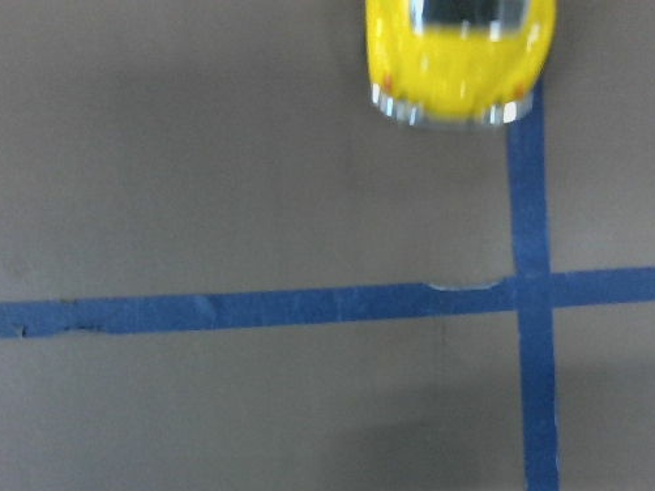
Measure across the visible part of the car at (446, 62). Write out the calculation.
Real size ≈ 4.2 cm
Opposite edges: (368, 62), (544, 62)
Size in pixels = 544 − 368 = 176 px
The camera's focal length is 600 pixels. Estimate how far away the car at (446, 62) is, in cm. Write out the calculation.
Distance from the camera = focal length × real size / size in pixels = 600 × 4.2 / 176 = 14.3 cm
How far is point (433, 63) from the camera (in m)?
0.14
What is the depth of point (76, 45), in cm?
16.4
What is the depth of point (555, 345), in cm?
17.6
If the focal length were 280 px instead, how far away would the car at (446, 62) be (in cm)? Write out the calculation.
Distance from the camera = focal length × real size / size in pixels = 280 × 4.2 / 176 = 6.7 cm
